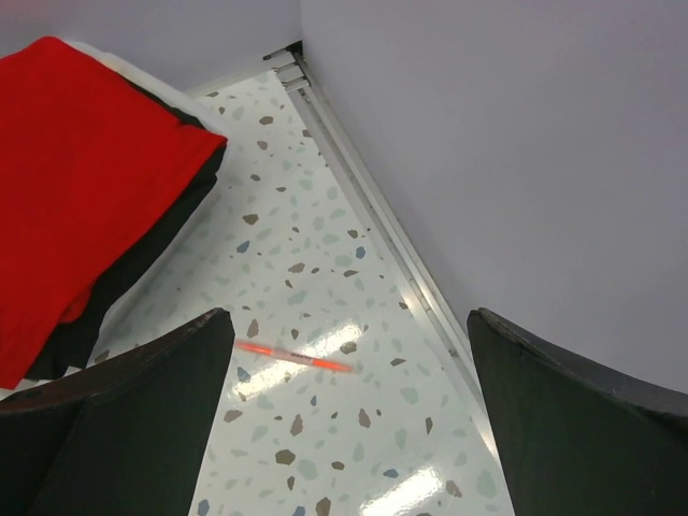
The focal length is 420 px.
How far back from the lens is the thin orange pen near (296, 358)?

48.3 cm

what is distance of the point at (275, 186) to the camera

55.3 cm

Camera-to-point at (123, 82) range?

43.9 cm

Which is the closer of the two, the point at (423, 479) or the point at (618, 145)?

The point at (618, 145)

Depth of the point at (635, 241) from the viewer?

24.9 cm

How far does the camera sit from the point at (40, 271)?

34.4 cm

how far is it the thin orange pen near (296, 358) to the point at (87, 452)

42.1 cm

